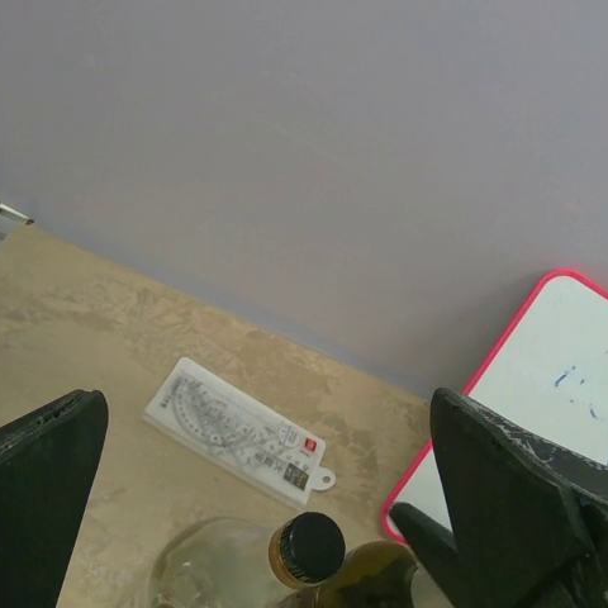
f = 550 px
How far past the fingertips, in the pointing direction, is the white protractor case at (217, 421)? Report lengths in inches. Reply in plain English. To be level with the white protractor case at (217, 421), the gripper must still advance 7.7 in.
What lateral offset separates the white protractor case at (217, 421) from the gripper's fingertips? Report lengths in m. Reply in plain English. With respect to the gripper tips, the lateral displacement of the white protractor case at (217, 421) is 0.067 m to the left.
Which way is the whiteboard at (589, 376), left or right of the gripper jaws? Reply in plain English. Measured against the claw, the whiteboard at (589, 376) lies right.
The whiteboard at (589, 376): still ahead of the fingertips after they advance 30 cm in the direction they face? No
